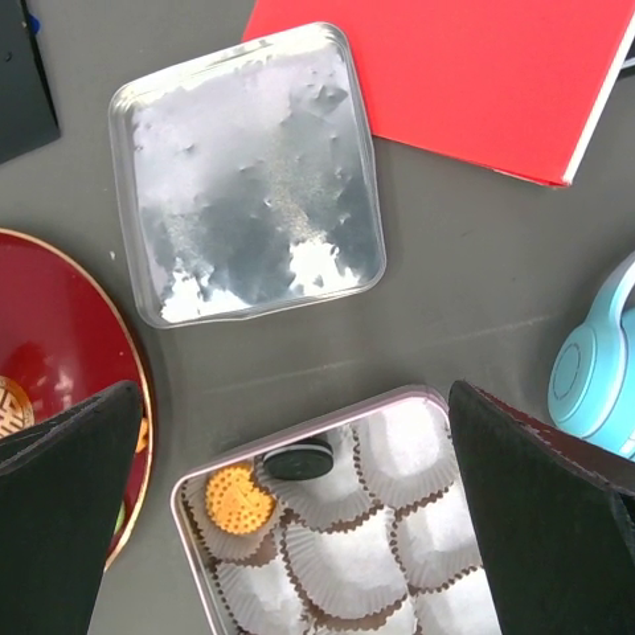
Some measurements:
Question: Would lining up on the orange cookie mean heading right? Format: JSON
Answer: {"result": false}

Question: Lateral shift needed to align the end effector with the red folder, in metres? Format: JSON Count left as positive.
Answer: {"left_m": -0.121}

